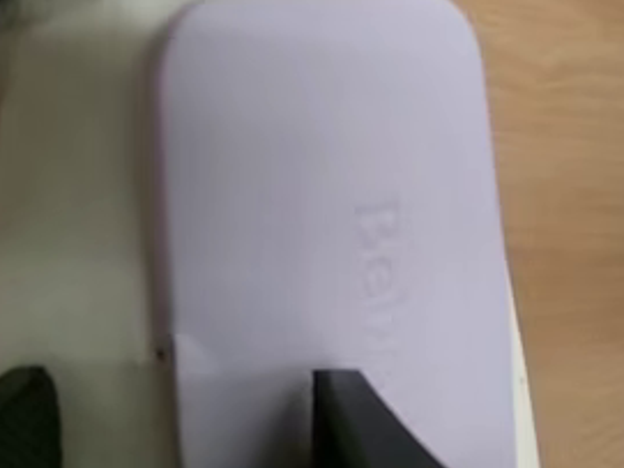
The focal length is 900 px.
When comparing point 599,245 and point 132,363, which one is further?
point 599,245

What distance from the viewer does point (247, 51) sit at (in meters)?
0.118

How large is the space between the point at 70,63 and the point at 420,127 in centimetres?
5.5

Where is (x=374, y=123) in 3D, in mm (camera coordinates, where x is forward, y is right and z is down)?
(133, 9, -17)

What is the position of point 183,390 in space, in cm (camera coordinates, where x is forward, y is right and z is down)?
(11.4, -1.6, 2.0)

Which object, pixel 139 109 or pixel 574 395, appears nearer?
pixel 139 109

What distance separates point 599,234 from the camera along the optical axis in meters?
0.319

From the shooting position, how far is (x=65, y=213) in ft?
0.382

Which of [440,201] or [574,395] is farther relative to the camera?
[574,395]

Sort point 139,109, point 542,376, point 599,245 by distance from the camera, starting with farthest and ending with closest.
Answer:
point 599,245
point 542,376
point 139,109

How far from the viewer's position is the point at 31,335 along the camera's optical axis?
0.395ft

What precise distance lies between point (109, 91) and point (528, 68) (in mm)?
205

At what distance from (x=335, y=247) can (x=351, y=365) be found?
1.7 centimetres

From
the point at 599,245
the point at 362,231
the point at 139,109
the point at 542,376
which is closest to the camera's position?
the point at 139,109

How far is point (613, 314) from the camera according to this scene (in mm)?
326

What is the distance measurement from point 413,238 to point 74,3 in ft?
0.202

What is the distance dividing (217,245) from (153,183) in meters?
0.012

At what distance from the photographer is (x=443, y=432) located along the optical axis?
0.148 m

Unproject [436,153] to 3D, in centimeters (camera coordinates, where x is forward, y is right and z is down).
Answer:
(14.2, 2.0, -1.3)

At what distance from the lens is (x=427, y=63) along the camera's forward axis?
0.141m

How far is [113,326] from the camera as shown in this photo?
0.381 ft

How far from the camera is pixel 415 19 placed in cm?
14.0
